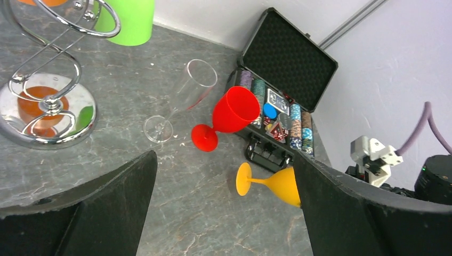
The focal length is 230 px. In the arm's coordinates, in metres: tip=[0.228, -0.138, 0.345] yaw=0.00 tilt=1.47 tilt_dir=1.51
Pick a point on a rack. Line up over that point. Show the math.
Rack: pixel (49, 114)
Where the gripper would land: (119, 231)
Error right in the image ≈ -0.157 m
Error up in the image ≈ 0.165 m
Image right, in the arm's axes = (cos(yaw), sin(yaw)) = (cos(0.00), sin(0.00)) = (1.000, 0.000)
Image up, in the arm's axes = (-sin(yaw), cos(yaw)) = (0.000, 1.000)
Move = error right × image right + error up × image up = -0.157 × (1.000, 0.000) + 0.165 × (0.000, 1.000) = (-0.157, 0.165) m
Target = tip + move = (0.228, -0.138) + (-0.157, 0.165) = (0.071, 0.027) m
Distance to move = √((-0.157)² + 0.165²) = 0.228 m
Already lined up (within 0.02 m)? 0.228 ≥ 0.02, so no
